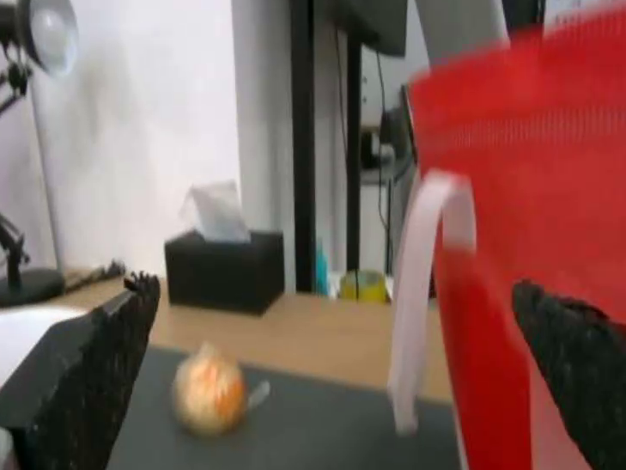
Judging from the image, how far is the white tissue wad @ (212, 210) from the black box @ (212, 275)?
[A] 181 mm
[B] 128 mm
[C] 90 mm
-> C
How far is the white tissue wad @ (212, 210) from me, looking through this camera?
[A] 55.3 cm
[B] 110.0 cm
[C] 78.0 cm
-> C
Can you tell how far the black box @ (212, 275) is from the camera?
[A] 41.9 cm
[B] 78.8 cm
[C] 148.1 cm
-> B
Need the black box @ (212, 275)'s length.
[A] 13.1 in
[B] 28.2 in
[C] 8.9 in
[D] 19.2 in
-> C
